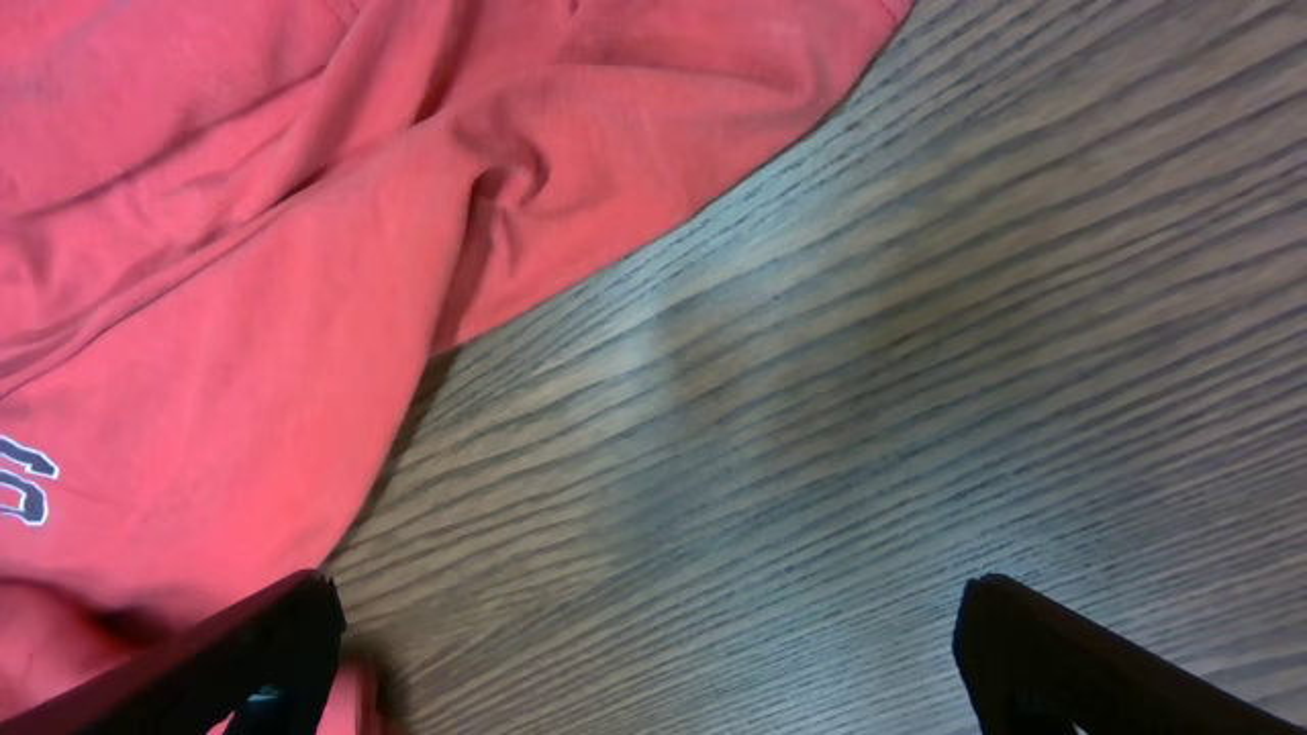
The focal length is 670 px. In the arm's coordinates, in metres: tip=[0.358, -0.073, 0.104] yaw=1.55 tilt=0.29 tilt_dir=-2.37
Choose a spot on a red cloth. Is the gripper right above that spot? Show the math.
Red cloth: at (315, 176)
Where the gripper would land: (726, 399)
Offset right in the picture ≈ -0.138 m
Offset up in the picture ≈ 0.066 m
Picture right, in the arm's axes = (cos(yaw), sin(yaw)) = (cos(1.55), sin(1.55)) = (0.021, 1.000)
Picture up, in the arm's axes = (-sin(yaw), cos(yaw)) = (-1.000, 0.021)
Move = offset right · picture right + offset up · picture up = -0.138 · (0.021, 1.000) + 0.066 · (-1.000, 0.021) = (-0.069, -0.137) m
Goal = tip + move = (0.358, -0.073) + (-0.069, -0.137) = (0.289, -0.210) m
Length of the move = √((-0.069)² + (-0.137)²) = 0.153 m
Lined up (within 0.02 m)? 0.153 ≥ 0.02, so no
